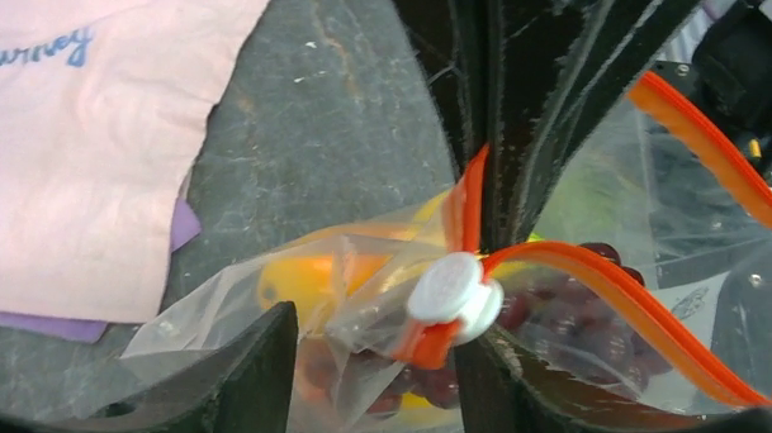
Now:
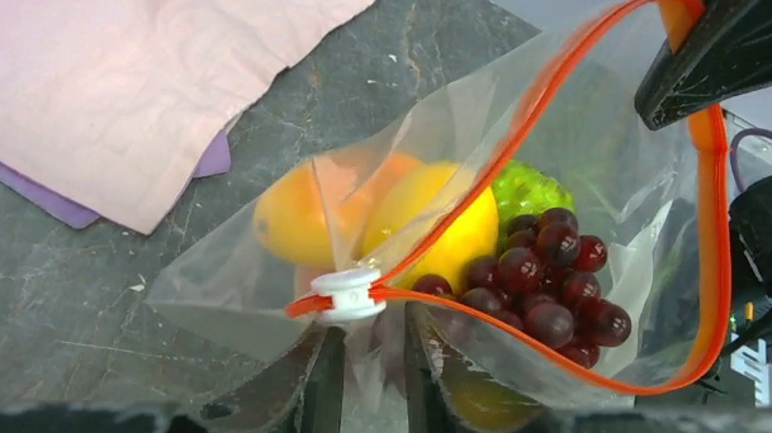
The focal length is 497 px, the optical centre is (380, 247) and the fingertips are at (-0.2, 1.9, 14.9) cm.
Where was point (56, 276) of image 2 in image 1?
[95, 390]
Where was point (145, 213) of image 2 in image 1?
[144, 303]
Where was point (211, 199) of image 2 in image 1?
[196, 264]
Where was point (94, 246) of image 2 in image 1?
[114, 351]
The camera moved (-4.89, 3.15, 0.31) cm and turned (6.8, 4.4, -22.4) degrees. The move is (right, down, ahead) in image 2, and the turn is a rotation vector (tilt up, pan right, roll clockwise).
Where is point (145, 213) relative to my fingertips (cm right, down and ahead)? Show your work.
In image 1: (144, 303)
Lens distortion: small
Corrected for the turn = (144, 303) rotated by (-6.8, -4.4, 22.4) degrees = (78, 258)
Parallax in x = 78 - 145 = -67 px
Pixels from centre = 78 - 380 = -302 px
Depth = (focal length × move right - pixels from centre × move ahead) / parallax = (497 × (-4.89) - (-302) × 0.31) / (-67) = (-2430.33 - (-93.62)) / (-67) = -2336.71 / (-67) = 34.9 cm
Right of the camera ≈ -16.7 cm
Down from the camera ≈ -2.4 cm
Offset = (right, down, depth) - fingertips = (-16.7, -2.4, 34.9) - (-0.2, 1.9, 14.9) = (-16.5, -4.3, 20.0) cm
Between the fingers? no
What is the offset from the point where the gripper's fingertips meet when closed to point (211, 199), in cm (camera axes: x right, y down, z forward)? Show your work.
In image 1: (196, 264)
Lens distortion: small
Corrected for the turn = (196, 264) rotated by (-6.8, -4.4, 22.4) degrees = (148, 242)
Parallax in x = 148 - 211 = -63 px
Pixels from centre = 148 - 380 = -232 px
Depth = (focal length × move right - pixels from centre × move ahead) / parallax = (497 × (-4.89) - (-232) × 0.31) / (-63) = (-2430.33 - (-71.92)) / (-63) = -2358.41 / (-63) = 37.4 cm
Right of the camera = (x - centre x) × depth / focal length = (211 - 380) × 37.4 / 497 = -12.7 cm
Down from the camera = (y - centre y) × depth / focal length = (199 - 247) × 37.4 / 497 = -3.6 cm
Offset = (right, down, depth) - fingertips = (-12.7, -3.6, 37.4) - (-0.2, 1.9, 14.9) = (-12.5, -5.5, 22.5) cm
Between the fingers? no
